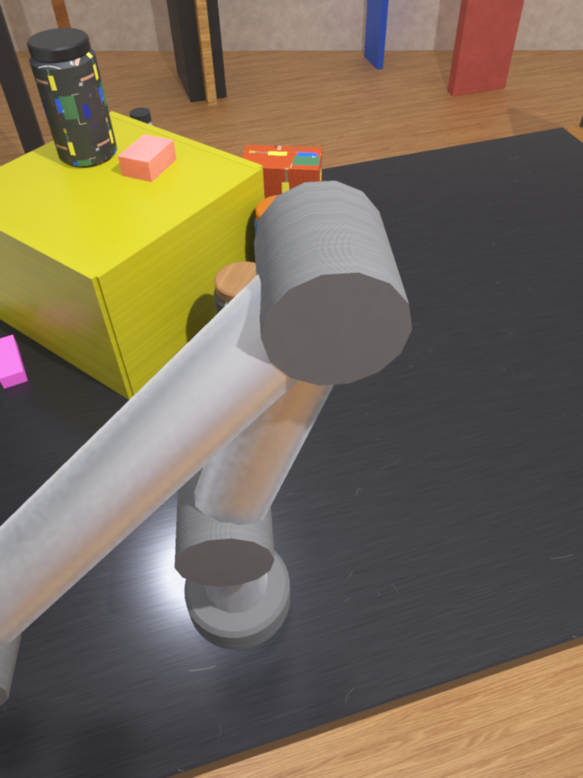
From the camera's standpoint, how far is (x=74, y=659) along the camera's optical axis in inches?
22.49

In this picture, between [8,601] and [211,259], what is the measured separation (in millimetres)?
511

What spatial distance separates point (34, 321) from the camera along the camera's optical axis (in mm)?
815

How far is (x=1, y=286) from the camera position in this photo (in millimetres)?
812

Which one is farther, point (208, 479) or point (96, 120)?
point (96, 120)

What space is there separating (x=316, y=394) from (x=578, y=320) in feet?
2.075

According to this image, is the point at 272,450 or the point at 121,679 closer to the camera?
the point at 272,450

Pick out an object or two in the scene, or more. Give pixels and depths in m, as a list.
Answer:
- jar [72, 96]: 0.731 m

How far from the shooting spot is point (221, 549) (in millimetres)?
453

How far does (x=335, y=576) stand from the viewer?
0.619m

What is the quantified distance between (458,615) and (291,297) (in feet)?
1.384

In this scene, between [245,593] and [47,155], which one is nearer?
[245,593]

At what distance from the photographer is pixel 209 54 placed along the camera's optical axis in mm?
3195

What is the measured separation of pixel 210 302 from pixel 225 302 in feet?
0.384

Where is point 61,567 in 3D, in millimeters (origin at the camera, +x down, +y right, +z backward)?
(101, -131, -360)

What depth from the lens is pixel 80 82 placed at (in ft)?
2.379

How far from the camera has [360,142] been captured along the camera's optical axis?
10.076ft

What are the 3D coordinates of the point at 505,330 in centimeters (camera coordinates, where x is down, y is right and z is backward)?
(-7.9, 28.6, -85.2)
